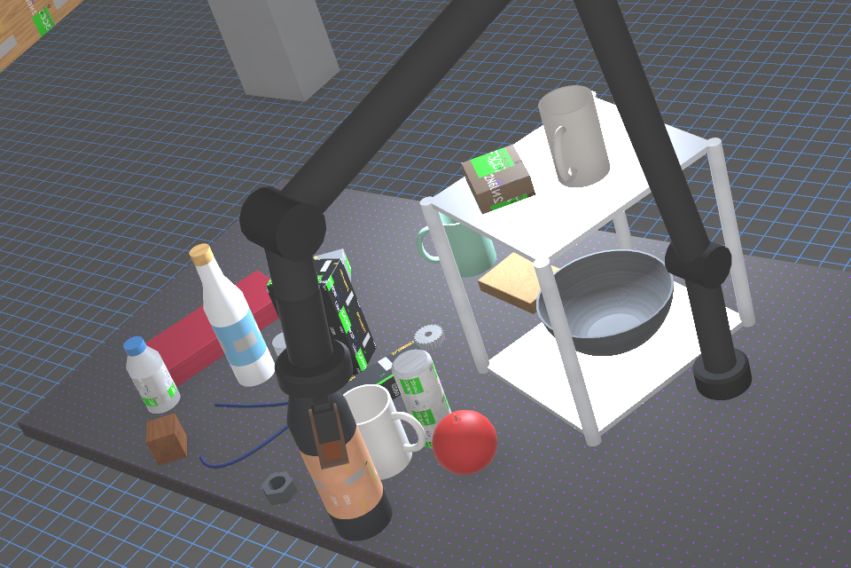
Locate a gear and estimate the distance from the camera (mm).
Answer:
[429,337], 2026 mm

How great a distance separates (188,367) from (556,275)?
584 mm

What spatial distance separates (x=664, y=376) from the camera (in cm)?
182.7

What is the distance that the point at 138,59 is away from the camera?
519.6 centimetres

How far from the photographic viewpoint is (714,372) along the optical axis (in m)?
1.763

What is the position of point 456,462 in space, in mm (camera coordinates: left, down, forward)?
(-39, 222, 1757)

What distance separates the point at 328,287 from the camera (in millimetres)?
1934

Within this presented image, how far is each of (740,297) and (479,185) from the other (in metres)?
0.389

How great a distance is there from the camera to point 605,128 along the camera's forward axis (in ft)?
5.935

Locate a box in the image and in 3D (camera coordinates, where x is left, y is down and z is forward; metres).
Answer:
(513, 282), at (-0.129, -0.002, 2.059)

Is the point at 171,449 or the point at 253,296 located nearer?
the point at 171,449

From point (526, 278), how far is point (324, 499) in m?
0.504

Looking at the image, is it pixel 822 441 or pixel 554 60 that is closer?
pixel 822 441

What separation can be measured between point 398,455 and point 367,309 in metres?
0.373

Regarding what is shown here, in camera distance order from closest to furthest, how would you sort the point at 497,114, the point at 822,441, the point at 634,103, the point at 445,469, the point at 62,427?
the point at 634,103
the point at 822,441
the point at 445,469
the point at 62,427
the point at 497,114

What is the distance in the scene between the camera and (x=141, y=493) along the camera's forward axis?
322.0cm

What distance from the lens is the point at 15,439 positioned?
352.3cm

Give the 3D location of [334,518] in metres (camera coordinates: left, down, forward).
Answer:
(0.113, 0.291, 1.750)

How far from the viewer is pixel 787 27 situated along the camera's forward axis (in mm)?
4050
